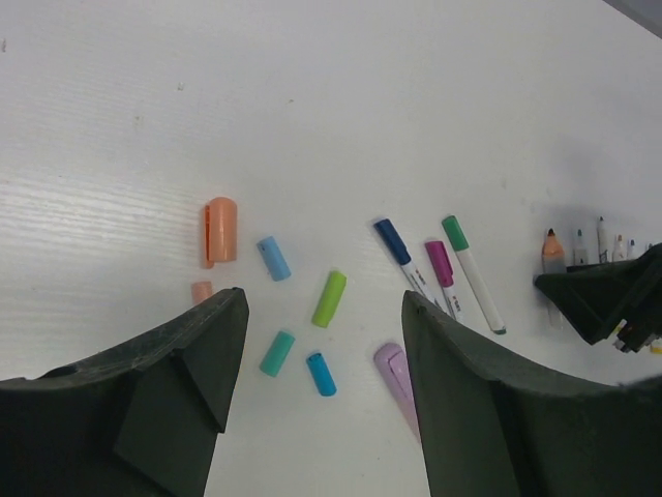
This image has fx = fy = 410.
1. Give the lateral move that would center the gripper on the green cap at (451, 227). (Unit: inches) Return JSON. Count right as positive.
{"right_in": 4.0}
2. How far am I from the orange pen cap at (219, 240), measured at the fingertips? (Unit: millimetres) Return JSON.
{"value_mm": 123}
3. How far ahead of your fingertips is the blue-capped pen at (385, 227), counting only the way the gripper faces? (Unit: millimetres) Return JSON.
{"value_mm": 133}
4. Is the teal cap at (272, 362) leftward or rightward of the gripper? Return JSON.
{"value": "left"}
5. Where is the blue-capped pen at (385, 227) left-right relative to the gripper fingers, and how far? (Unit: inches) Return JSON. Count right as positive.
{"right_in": 1.6}
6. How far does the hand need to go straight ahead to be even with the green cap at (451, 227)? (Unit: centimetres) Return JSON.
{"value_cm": 15.6}
